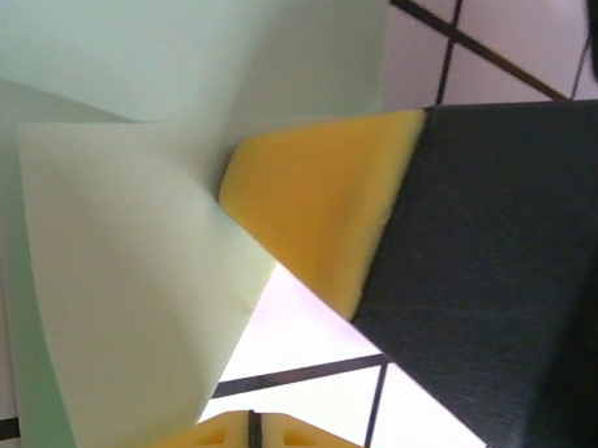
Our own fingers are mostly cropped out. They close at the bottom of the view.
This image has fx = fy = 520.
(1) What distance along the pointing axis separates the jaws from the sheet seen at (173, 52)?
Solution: 3.3 centimeters
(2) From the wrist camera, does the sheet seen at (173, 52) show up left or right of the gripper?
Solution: Left
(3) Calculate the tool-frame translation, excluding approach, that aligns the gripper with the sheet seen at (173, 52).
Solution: Left 1.5 centimeters and up 6.3 centimeters
